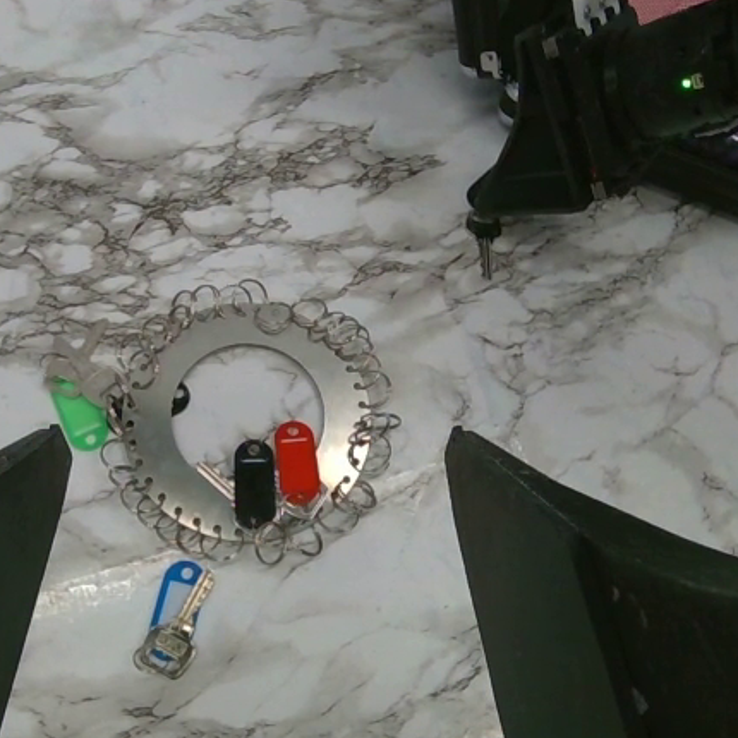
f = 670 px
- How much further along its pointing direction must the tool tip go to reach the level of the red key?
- Estimated 11.8 cm.
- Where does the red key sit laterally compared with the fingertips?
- Around 1.4 cm right.
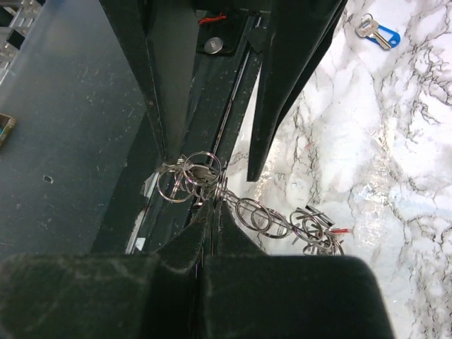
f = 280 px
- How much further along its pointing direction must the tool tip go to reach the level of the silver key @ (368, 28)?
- Estimated 28.2 cm.
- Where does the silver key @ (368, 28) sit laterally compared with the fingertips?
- Around 18.7 cm right.
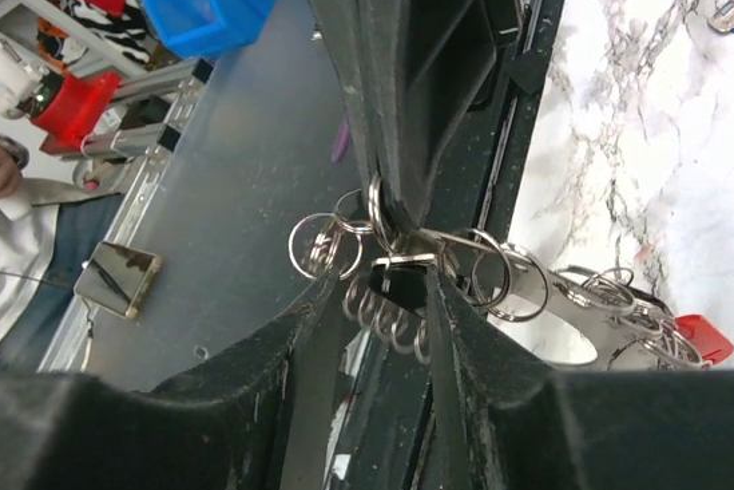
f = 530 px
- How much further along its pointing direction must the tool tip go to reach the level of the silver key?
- Estimated 23.7 cm.
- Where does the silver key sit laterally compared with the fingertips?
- Around 22.3 cm right.
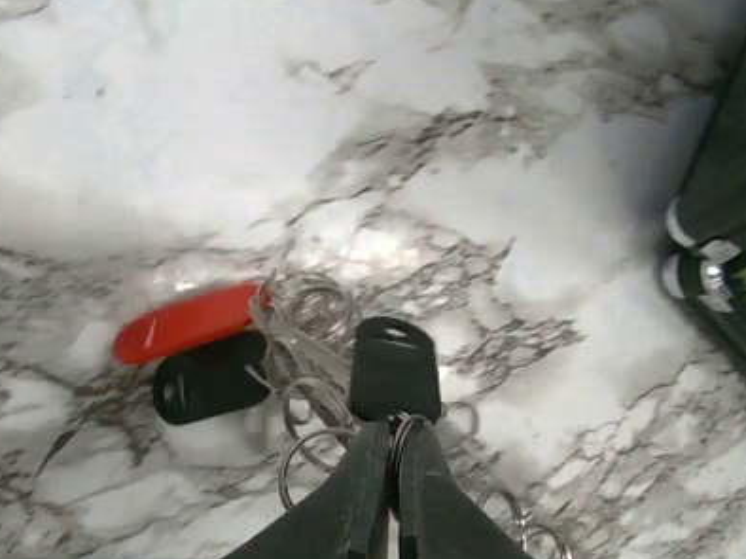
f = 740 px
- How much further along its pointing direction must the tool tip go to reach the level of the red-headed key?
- Estimated 6.0 cm.
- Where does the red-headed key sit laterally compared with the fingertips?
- Around 6.1 cm left.
